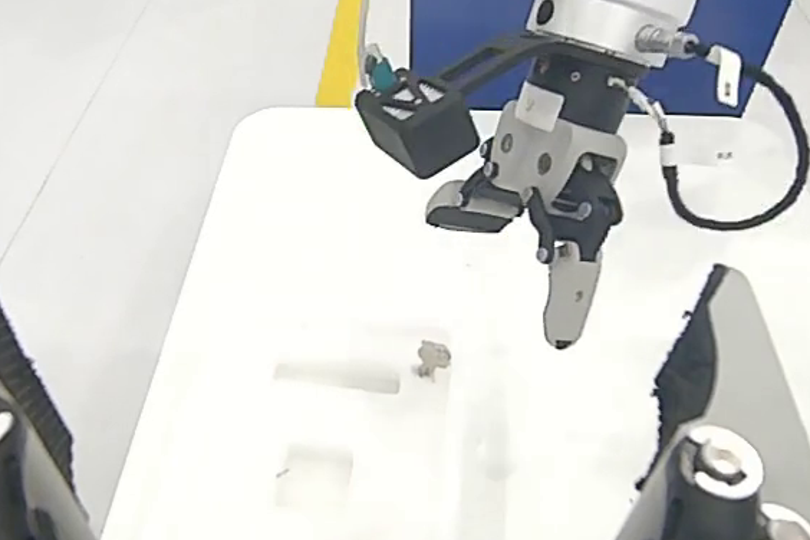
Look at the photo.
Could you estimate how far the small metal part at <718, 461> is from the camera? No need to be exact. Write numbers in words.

Eight centimetres

